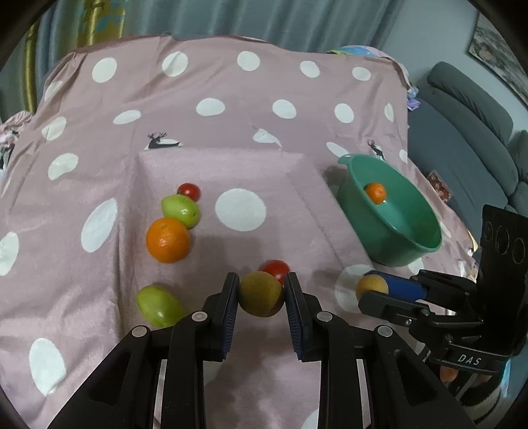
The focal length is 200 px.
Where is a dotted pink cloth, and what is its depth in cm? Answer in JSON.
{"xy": [231, 158], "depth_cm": 29.4}
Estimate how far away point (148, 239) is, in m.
0.175
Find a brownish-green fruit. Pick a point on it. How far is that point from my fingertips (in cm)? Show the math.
Where the fingertips would meet: at (261, 278), depth ≈ 13.1 cm
Brownish-green fruit: at (260, 298), depth ≈ 10.5 cm
Ahead = object depth - fingertip depth = 10.5 - 13.1 = -2.6 cm
Right of the fingertips ≈ -0.1 cm
Down from the fingertips ≈ 0.4 cm
Distance = √(ahead² + right² + down²) = √((-2.6)² + (-0.1)² + 0.4²) = 2.6 cm
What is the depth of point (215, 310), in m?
0.087
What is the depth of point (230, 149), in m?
0.298
